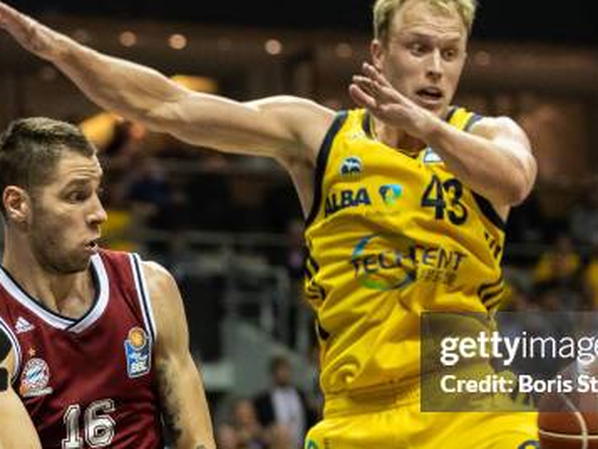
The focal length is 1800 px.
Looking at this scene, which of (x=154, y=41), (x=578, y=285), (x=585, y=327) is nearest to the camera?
(x=585, y=327)

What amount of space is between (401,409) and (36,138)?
1560 millimetres

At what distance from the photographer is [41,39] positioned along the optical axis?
5937mm

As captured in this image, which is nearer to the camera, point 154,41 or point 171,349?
point 171,349

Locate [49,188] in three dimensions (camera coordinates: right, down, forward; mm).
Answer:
(-752, -108, 5442)

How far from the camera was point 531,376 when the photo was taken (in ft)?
22.2

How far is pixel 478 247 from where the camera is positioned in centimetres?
610

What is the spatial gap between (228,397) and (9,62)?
839cm

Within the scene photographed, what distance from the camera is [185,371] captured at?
5.55 meters

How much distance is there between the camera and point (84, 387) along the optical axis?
5417mm

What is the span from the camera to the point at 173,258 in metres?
17.1

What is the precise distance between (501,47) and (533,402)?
15773 mm

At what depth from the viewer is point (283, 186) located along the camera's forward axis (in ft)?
65.2

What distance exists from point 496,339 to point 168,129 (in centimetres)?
135

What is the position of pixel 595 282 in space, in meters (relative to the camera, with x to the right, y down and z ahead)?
(3.00, 0.58, 18.13)

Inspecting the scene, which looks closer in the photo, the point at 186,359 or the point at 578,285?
the point at 186,359

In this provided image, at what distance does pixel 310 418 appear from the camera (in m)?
14.7

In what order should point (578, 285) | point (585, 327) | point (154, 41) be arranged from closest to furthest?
point (585, 327) < point (578, 285) < point (154, 41)

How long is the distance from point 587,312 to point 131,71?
11.2 m

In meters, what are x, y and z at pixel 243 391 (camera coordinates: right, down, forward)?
(-0.50, 1.50, 16.17)

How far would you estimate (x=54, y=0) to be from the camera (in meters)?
19.4

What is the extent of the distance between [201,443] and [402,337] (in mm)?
927

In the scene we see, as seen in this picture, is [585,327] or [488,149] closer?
[488,149]
